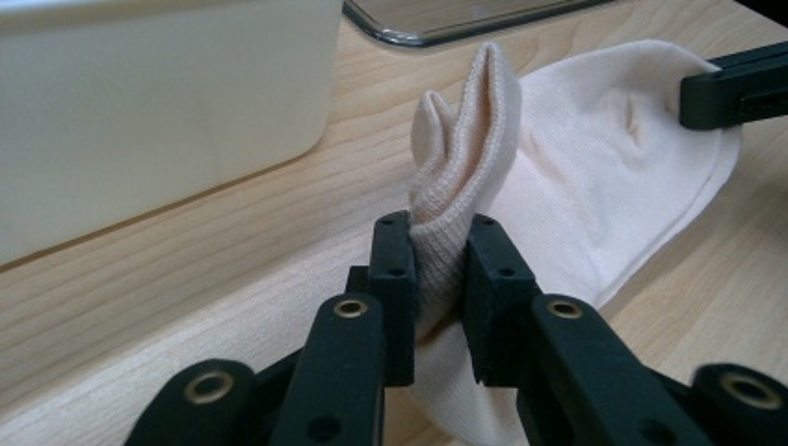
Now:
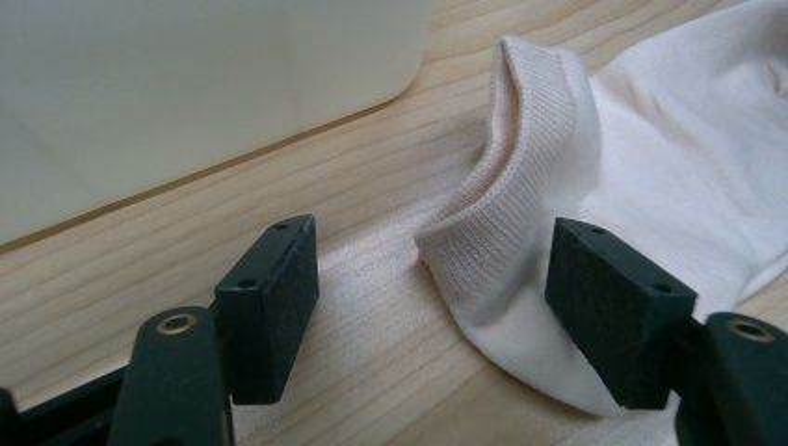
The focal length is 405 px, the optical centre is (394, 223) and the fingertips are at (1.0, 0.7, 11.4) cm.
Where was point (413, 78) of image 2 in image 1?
[320, 137]
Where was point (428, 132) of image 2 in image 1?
[333, 182]
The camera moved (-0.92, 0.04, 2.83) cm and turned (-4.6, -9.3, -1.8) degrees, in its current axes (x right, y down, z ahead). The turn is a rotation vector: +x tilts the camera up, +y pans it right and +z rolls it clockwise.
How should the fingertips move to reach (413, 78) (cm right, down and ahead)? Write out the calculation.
In image 1: (320, 137)
Lens distortion: small
Without the rotation = (320, 137) rotated by (4.6, 9.3, 1.8) degrees = (389, 103)
Disparity in y = 103 - 78 = 25 px
Pixels from centre = 103 - 223 = -120 px
Depth = (focal length * move down - pixels from centre * move ahead) / disparity = (405 * 0.04 - (-120) * 2.83) / 25 = (16.2 - (-339.6)) / 25 = 355.8 / 25 = 14.2 cm
Right of the camera = (x - centre x) * depth / focal length = (413 - 394) * 14.2 / 405 = 0.7 cm
Down from the camera = (y - centre y) * depth / focal length = (78 - 223) * 14.2 / 405 = -5.1 cm
From the fingertips = (right, down, depth) - fingertips = (0.7, -5.1, 14.2) - (1.0, 0.7, 11.4) = (-0.3, -5.8, 2.8) cm
Between the fingers? no
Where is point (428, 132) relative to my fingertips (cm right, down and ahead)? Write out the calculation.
In image 1: (333, 182)
Lens distortion: small
Without the rotation = (333, 182) rotated by (4.6, 9.3, 1.8) degrees = (401, 149)
Disparity in x = 401 - 428 = -27 px
Pixels from centre = 401 - 394 = 7 px
Depth = (focal length * move right - pixels from centre * move ahead) / disparity = (405 * (-0.92) - 7 * 2.83) / (-27) = (-372.6 - 19.81) / (-27) = -392.41 / (-27) = 14.5 cm
Right of the camera = (x - centre x) * depth / focal length = (428 - 394) * 14.5 / 405 = 1.2 cm
Down from the camera = (y - centre y) * depth / focal length = (132 - 223) * 14.5 / 405 = -3.3 cm
From the fingertips = (right, down, depth) - fingertips = (1.2, -3.3, 14.5) - (1.0, 0.7, 11.4) = (0.2, -4.0, 3.1) cm
Between the fingers? no
